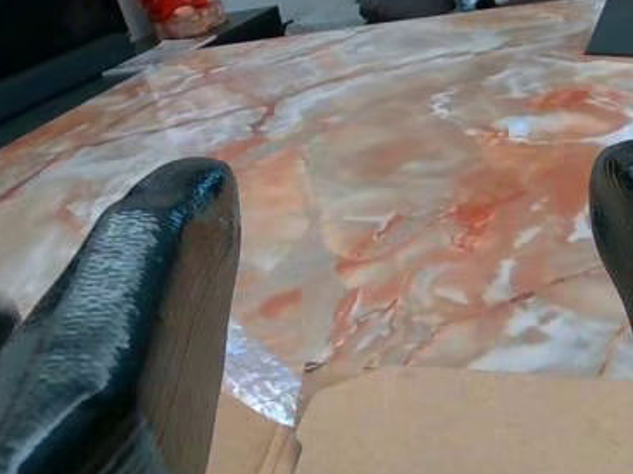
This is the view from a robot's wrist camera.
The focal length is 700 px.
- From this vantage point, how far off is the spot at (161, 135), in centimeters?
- Maybe 72.1 cm.
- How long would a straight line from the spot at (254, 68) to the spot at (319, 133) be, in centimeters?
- ~31.0 cm
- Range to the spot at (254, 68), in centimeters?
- 88.2 cm from the camera.
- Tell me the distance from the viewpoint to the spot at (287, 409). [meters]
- Estimated at 0.304 m.
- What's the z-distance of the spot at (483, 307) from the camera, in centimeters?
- 33.4 cm from the camera.
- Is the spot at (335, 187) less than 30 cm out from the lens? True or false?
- False
